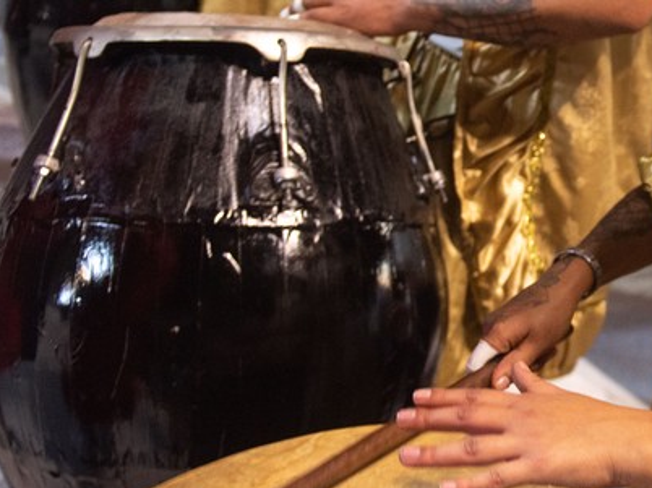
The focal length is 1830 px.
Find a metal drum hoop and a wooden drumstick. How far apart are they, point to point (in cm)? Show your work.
Metal drum hoop: at (235, 33), depth ≈ 153.6 cm
Wooden drumstick: at (349, 459), depth ≈ 128.5 cm
Difference across the image ≈ 36.6 cm
Depth difference = 153.6 − 128.5 = 25.1 cm
Total distance = √(difference across the image² + depth difference²) = √(36.6² + 25.1²) = 44.4 cm
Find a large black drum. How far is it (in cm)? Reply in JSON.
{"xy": [200, 261], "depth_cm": 151.3}
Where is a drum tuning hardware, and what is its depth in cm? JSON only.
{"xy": [59, 132], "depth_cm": 154.6}
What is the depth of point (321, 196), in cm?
156.3
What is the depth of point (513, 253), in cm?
199.8
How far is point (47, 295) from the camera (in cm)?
153.7
